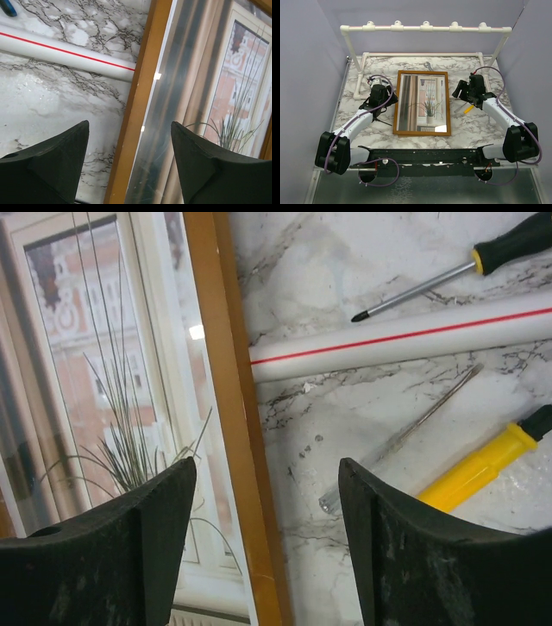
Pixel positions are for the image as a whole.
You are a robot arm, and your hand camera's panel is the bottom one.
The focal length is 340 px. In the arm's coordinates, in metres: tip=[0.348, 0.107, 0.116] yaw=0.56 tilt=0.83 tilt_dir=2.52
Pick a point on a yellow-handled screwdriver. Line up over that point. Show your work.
Yellow-handled screwdriver: at (475, 471)
Spot straight below the gripper: (326, 432)
Offset right in the picture ≈ 0.093 m
Offset up in the picture ≈ -0.018 m
Picture right, in the arm's axes = (cos(yaw), sin(yaw)) = (cos(0.56), sin(0.56)) = (0.847, 0.531)
Picture up, in the arm's axes = (-sin(yaw), cos(yaw)) = (-0.531, 0.847)
Move = offset right × picture right + offset up × picture up = 0.093 × (0.847, 0.531) + (-0.018) × (-0.531, 0.847) = (0.088, 0.034) m
Goal = tip + move = (0.348, 0.107) + (0.088, 0.034) = (0.436, 0.141) m
Distance to move = √(0.088² + 0.034²) = 0.094 m
Lined up before moving (within 0.02 m)? 0.094 ≥ 0.02, so no
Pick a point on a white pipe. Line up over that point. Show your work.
White pipe: at (397, 342)
Spot straight below the gripper: (326, 432)
Offset right in the picture ≈ 0.049 m
Offset up in the picture ≈ 0.058 m
Picture right, in the arm's axes = (cos(yaw), sin(yaw)) = (cos(0.56), sin(0.56)) = (0.847, 0.531)
Picture up, in the arm's axes = (-sin(yaw), cos(yaw)) = (-0.531, 0.847)
Move = offset right × picture right + offset up × picture up = 0.049 × (0.847, 0.531) + 0.058 × (-0.531, 0.847) = (0.011, 0.075) m
Goal = tip + move = (0.348, 0.107) + (0.011, 0.075) = (0.359, 0.182) m
Distance to move = √(0.011² + 0.075²) = 0.076 m
Lined up before moving (within 0.02 m)? 0.076 ≥ 0.02, so no
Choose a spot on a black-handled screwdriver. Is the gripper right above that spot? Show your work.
Black-handled screwdriver: at (509, 251)
Spot straight below the gripper: (326, 432)
Offset right in the picture ≈ 0.103 m
Offset up in the picture ≈ 0.103 m
Picture right, in the arm's axes = (cos(yaw), sin(yaw)) = (cos(0.56), sin(0.56)) = (0.847, 0.531)
Picture up, in the arm's axes = (-sin(yaw), cos(yaw)) = (-0.531, 0.847)
Move = offset right × picture right + offset up × picture up = 0.103 × (0.847, 0.531) + 0.103 × (-0.531, 0.847) = (0.033, 0.142) m
Goal = tip + move = (0.348, 0.107) + (0.033, 0.142) = (0.381, 0.249) m
Distance to move = √(0.033² + 0.142²) = 0.146 m
Lined up (within 0.02 m)? 0.146 ≥ 0.02, so no
